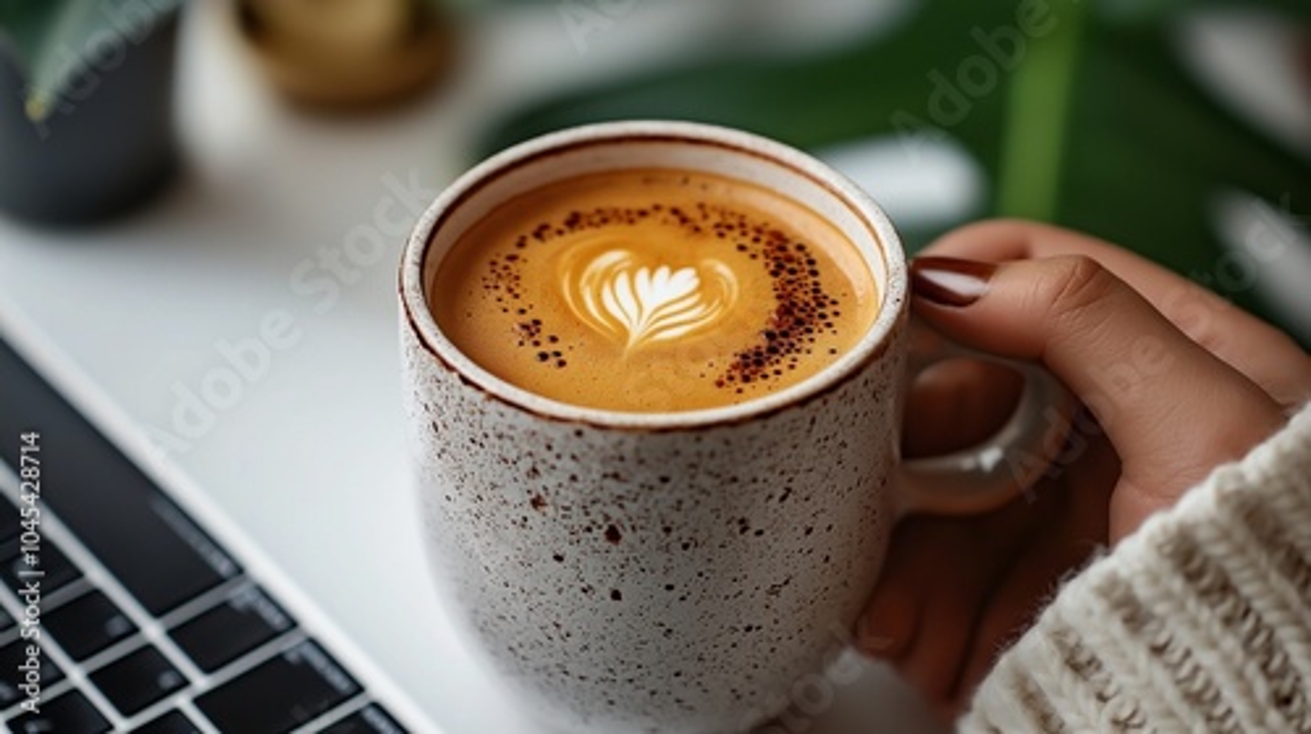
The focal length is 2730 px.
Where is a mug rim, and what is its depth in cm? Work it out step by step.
Position in the image: (672, 137)
Opposite edges: (399, 273), (903, 268)
Size in the image = √((903 − 399)² + (273 − 268)²) = 504 px
True size ≈ 8.5 cm
Depth = focal length × true size / size in the image = 2730 × 8.5 / 504 = 46.0 cm
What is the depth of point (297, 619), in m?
0.51
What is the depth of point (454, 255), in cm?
48.1
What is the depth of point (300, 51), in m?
0.64
